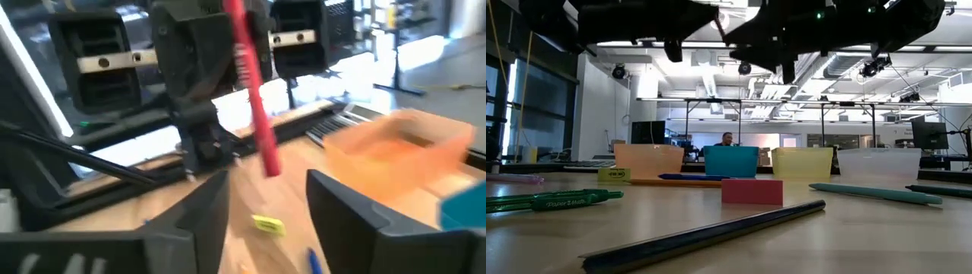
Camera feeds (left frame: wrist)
Input: Along the approach axis only, how far from the fingertips to the yellow-green eraser @ (x=266, y=224)?
Output: Roughly 188 mm.
